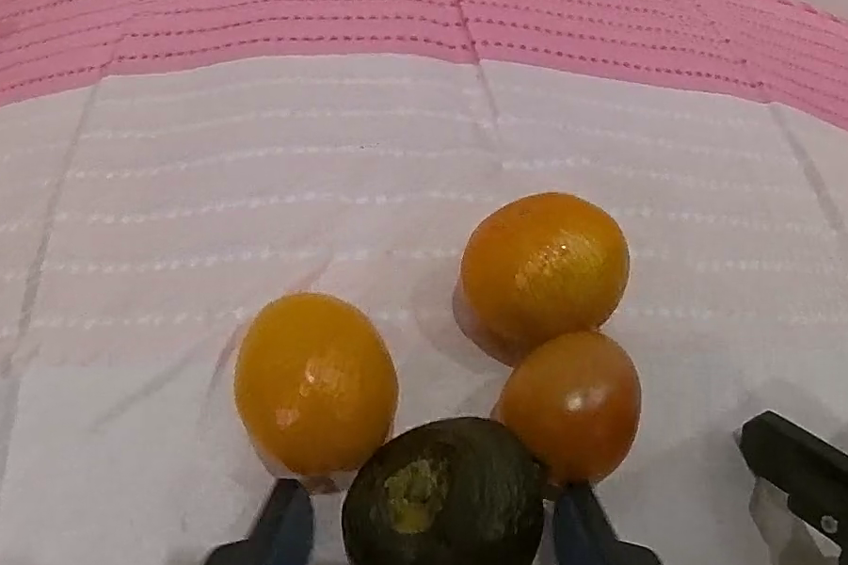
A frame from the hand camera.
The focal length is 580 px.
Q1. To grasp the larger orange, what opening width is needed?
A1. approximately 42 mm

Q2. Calculate the distance from the reddish-orange fruit at (569, 403) to the larger orange at (544, 274).
A2. approximately 29 mm

Q3. Which one is more in the foreground, the dark round fruit at (442, 516) or the larger orange?
A3. the dark round fruit

